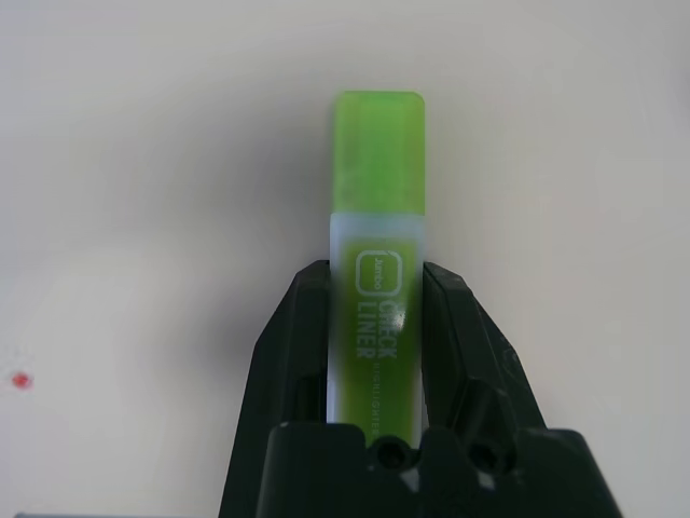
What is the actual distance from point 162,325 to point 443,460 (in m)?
0.090

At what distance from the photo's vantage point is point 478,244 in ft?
0.402

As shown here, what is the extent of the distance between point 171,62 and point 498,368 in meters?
0.124

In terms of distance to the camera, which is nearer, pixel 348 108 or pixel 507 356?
pixel 507 356

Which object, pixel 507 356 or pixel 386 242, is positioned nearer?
pixel 507 356

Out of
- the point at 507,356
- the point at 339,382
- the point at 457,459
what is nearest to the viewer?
the point at 457,459

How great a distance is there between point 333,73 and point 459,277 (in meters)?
0.071

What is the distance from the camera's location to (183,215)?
0.123 meters

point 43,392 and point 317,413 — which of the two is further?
point 43,392

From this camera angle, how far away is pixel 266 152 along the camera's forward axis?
125mm

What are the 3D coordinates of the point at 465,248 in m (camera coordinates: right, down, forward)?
(0.034, -0.004, 0.123)

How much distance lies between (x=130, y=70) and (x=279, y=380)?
0.107m

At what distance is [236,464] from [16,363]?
0.304 ft

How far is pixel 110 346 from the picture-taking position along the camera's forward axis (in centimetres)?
11.9

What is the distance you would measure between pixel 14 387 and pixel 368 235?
0.106 m

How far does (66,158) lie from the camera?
0.125 metres

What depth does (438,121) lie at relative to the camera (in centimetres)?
12.6

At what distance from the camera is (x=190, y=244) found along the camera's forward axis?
4.81 inches

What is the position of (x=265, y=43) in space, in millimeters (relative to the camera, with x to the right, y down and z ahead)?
(-24, -66, 128)

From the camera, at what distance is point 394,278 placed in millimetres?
107

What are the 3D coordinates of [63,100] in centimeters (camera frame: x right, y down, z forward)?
(-8.5, -4.8, 12.7)

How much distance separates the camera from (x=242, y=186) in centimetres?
12.4

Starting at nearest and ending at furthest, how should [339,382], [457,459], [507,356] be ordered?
[457,459]
[507,356]
[339,382]
